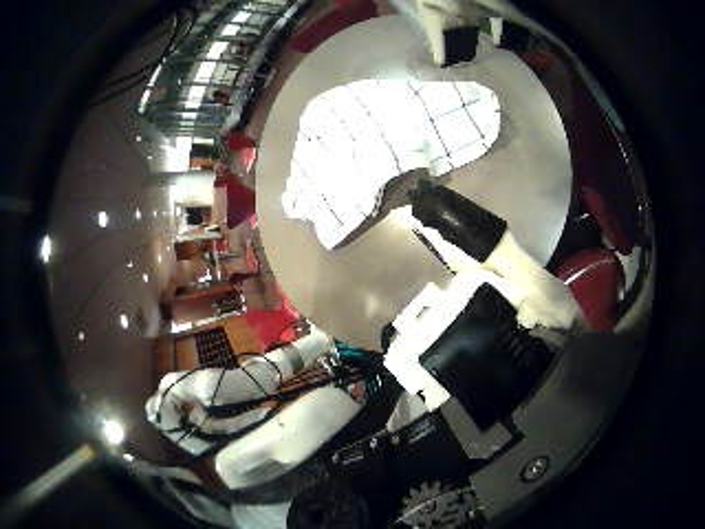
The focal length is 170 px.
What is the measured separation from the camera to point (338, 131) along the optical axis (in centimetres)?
25.8

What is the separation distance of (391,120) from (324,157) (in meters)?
0.144

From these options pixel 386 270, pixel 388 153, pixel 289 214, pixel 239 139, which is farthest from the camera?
pixel 239 139

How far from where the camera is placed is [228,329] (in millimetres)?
3562

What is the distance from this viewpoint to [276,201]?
1.765 ft

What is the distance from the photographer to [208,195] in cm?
440.4

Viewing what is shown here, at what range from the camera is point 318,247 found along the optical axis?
41.1 centimetres

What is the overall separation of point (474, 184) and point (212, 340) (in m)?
5.163

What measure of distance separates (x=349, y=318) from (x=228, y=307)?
16.972 feet

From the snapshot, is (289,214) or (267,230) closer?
(289,214)

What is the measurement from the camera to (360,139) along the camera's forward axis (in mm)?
233

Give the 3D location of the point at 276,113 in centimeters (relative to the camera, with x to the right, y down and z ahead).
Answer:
(-29.1, -58.6, 49.2)

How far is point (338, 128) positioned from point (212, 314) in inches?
218.69

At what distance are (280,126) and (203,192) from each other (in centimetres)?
624.1

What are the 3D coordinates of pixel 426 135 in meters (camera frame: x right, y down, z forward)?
(0.109, -0.178, 0.190)

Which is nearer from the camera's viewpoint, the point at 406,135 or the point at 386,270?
the point at 406,135

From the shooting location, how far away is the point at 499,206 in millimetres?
157

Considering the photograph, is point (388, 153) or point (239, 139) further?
point (239, 139)

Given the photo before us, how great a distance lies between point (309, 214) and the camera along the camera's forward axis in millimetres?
376

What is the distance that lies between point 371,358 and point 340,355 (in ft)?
0.466

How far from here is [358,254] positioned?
326mm

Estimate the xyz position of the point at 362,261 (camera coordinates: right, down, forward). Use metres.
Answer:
(0.025, 0.002, 0.322)

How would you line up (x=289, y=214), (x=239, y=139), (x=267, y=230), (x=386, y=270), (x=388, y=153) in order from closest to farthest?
(x=388, y=153)
(x=386, y=270)
(x=289, y=214)
(x=267, y=230)
(x=239, y=139)
